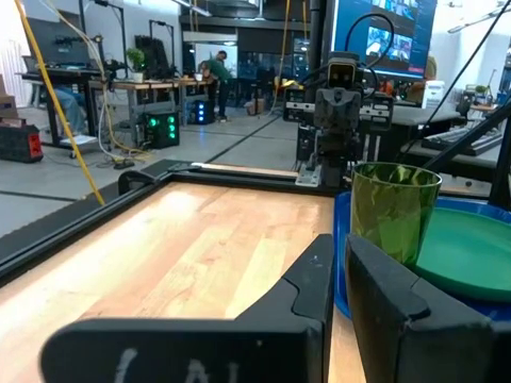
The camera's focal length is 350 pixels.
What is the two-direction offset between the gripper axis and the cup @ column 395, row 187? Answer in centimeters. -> right: 7.2, down: 4.6
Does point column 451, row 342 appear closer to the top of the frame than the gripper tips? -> no
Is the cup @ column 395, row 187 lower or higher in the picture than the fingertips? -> higher
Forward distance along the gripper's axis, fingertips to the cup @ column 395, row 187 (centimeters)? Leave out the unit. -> 20.2
